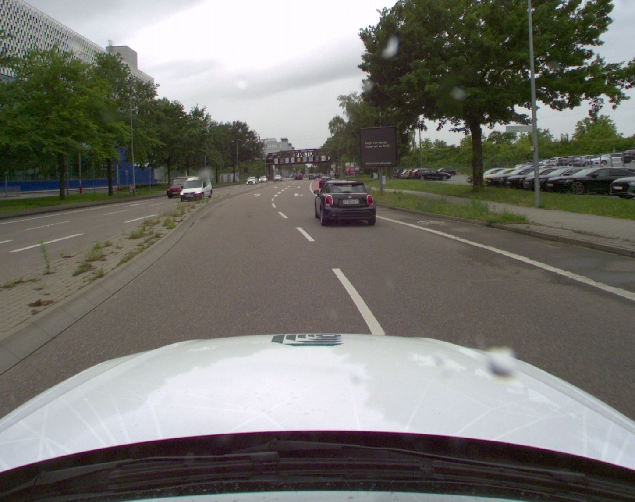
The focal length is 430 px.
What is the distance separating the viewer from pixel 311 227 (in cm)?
1278

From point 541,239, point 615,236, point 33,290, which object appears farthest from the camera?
point 541,239

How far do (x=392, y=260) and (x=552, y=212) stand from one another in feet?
30.8

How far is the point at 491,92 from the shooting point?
66.5ft

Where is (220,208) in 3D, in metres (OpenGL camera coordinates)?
(-4.95, 2.15, -21.38)

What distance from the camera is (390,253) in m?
8.53

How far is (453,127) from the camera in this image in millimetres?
25937

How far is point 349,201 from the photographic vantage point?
12465 mm

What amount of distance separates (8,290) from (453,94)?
736 inches

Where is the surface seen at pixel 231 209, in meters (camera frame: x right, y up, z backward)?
(-4.27, 2.02, -20.65)

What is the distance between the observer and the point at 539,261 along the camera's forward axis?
299 inches

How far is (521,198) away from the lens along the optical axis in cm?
1779

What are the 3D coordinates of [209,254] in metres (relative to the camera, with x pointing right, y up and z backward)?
(-2.18, -0.05, -8.54)

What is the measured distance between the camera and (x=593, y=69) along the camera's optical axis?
66.9ft

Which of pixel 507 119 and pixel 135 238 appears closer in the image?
pixel 135 238

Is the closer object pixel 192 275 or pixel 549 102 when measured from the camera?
pixel 192 275

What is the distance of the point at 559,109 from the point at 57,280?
23.5 meters

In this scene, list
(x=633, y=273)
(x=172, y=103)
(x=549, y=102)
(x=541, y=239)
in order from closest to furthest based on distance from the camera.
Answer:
(x=633, y=273) < (x=541, y=239) < (x=549, y=102) < (x=172, y=103)

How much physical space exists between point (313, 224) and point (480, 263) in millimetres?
7038

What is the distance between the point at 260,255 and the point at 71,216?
700 inches

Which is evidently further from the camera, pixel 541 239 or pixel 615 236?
pixel 541 239

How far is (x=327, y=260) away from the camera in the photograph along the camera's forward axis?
7.87m

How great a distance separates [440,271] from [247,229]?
7.01 m
